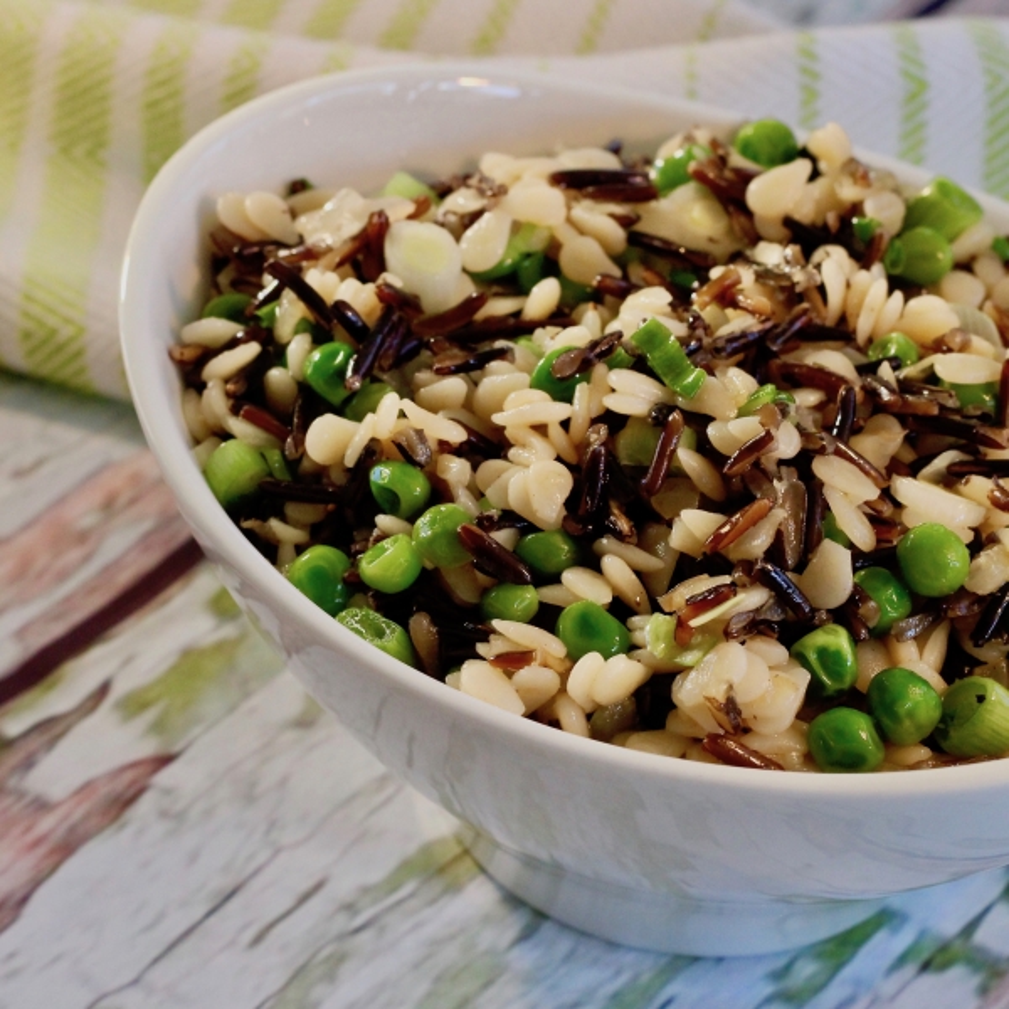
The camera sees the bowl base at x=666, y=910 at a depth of 23.5 cm.
